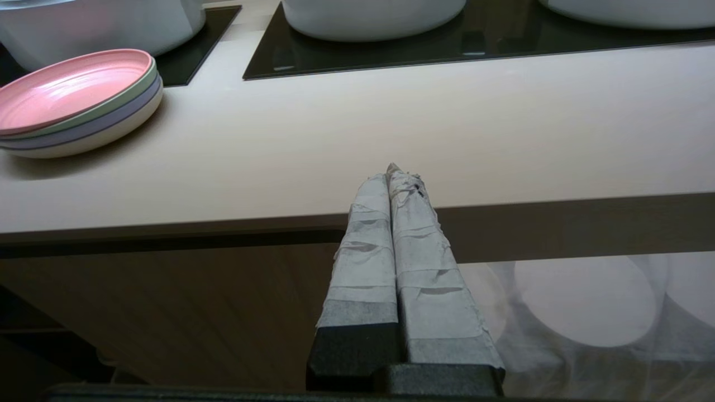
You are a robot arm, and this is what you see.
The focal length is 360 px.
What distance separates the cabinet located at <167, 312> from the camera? About 16.4 in.
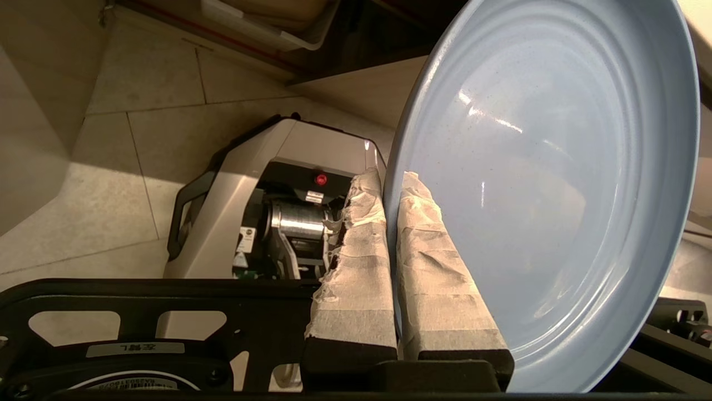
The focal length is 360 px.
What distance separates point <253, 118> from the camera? About 38.6 in.
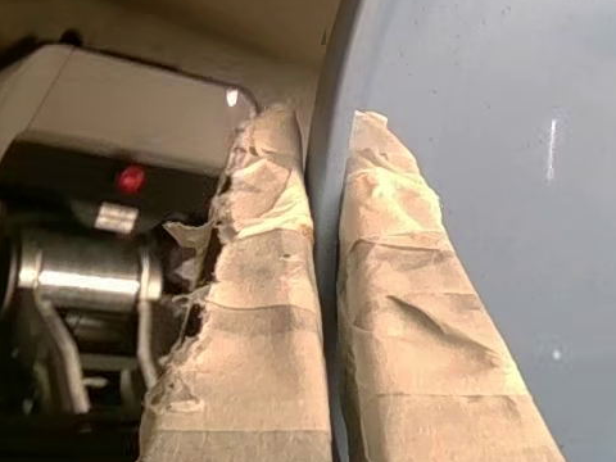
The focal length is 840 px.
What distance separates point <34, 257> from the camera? About 33.9 in.
